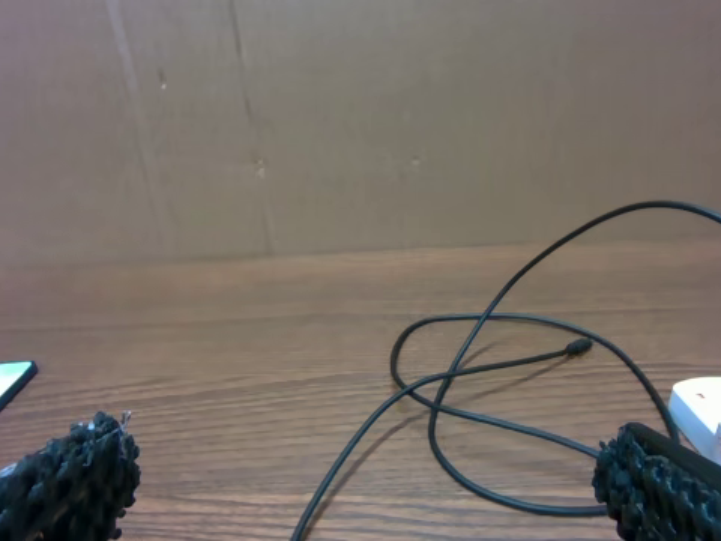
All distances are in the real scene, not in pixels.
**Question:** Please give distance of pixel (407, 90) from pixel (567, 335).
**Answer:** 31.1 centimetres

**Question:** Depth of pixel (193, 48) from the viewer?
**Answer:** 54.8 centimetres

**Question:** quick q: pixel (355, 397) farther from cam than pixel (407, 90)? (yes/no)
**Answer:** no

**Question:** Depth difference? pixel (437, 311) vs. pixel (199, 481).
**Answer:** 15.6 centimetres

**Question:** Estimate depth: pixel (567, 335).
**Answer:** 41.9 centimetres

